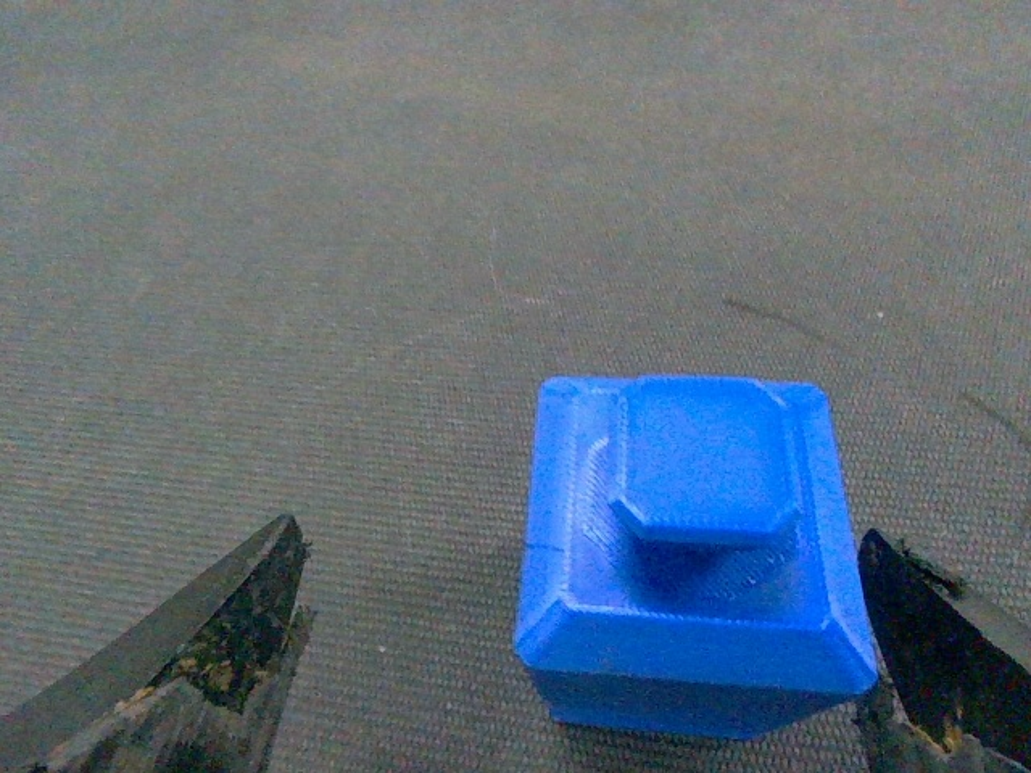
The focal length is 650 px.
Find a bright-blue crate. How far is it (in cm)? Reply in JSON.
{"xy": [693, 596], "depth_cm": 7.5}
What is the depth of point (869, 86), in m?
0.28
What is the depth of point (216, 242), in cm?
24.2
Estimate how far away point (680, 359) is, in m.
0.19
